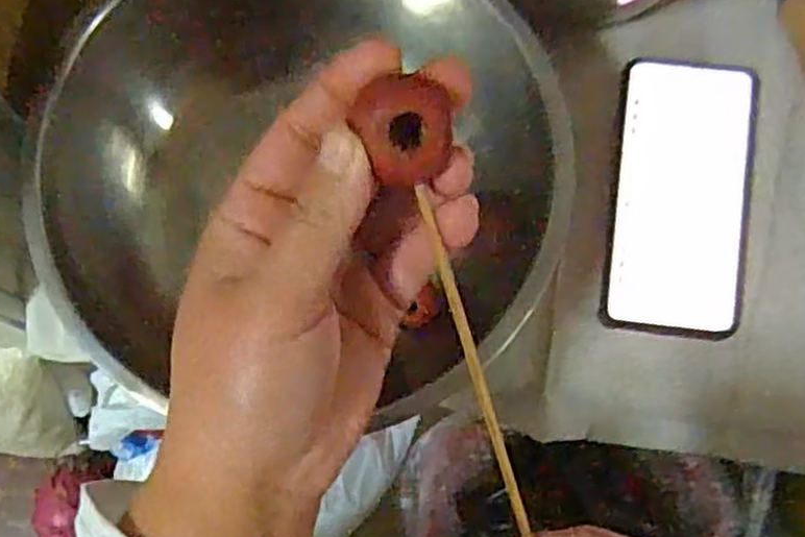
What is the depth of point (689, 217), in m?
0.447
